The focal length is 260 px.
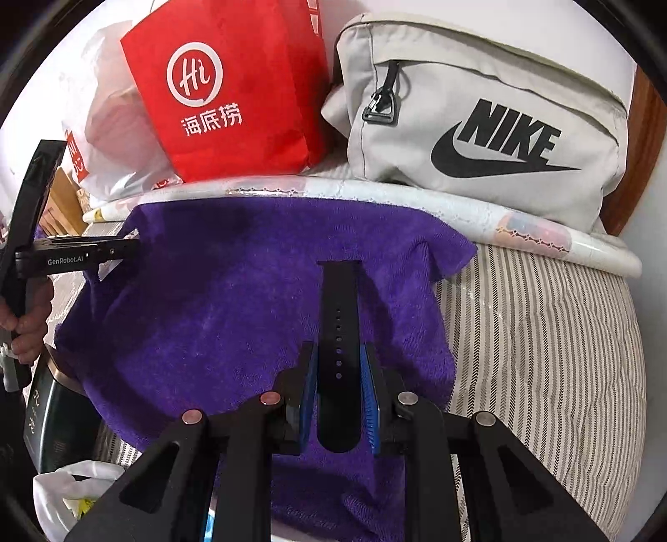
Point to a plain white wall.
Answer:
(458, 16)

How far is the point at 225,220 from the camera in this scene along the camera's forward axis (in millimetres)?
219

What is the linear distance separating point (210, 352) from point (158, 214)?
0.614 ft

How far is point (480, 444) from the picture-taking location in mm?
52

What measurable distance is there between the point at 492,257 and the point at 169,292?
0.971ft

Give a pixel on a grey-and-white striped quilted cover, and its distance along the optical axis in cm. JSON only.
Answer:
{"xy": [542, 355], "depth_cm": 14.4}

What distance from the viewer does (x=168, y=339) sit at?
17.4 centimetres

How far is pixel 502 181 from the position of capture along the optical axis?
0.172 m

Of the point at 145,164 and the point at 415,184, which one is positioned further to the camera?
the point at 145,164

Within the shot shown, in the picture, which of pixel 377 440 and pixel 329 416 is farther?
pixel 329 416

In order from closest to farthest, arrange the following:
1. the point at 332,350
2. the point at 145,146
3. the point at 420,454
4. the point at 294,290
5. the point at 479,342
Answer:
1. the point at 420,454
2. the point at 332,350
3. the point at 479,342
4. the point at 294,290
5. the point at 145,146

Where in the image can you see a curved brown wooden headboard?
(642, 146)

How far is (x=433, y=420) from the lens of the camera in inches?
2.52

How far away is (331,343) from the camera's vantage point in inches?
5.05

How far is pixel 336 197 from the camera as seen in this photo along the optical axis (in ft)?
0.653

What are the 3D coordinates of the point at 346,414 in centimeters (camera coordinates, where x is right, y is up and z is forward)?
(0.3, -5.7, 10.1)

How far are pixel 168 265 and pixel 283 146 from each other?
178 millimetres

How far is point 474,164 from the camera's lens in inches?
6.89

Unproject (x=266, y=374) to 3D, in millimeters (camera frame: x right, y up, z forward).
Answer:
(-47, -59, 155)

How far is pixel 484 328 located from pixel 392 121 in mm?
182
